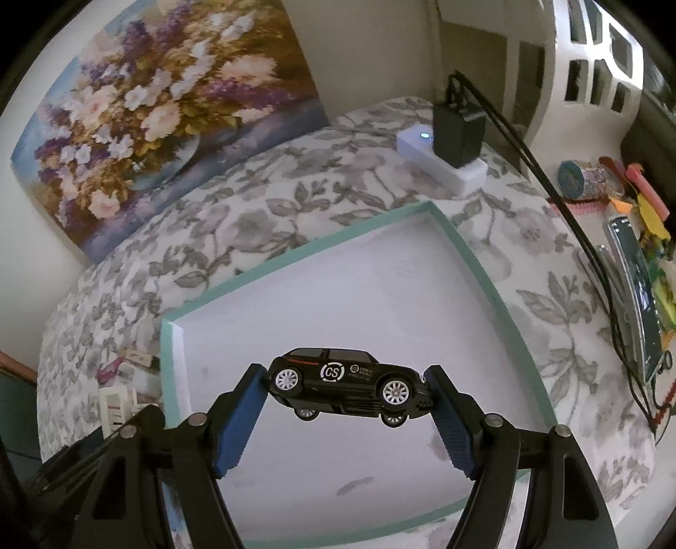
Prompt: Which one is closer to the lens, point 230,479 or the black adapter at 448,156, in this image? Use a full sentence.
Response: Of the black adapter at 448,156 and point 230,479, the one nearer the lens is point 230,479.

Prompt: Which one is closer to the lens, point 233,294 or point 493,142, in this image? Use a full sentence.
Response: Of point 493,142 and point 233,294, the one nearer the lens is point 233,294.

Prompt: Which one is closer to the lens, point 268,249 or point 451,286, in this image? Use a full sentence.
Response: Of point 451,286 and point 268,249, the one nearer the lens is point 451,286.

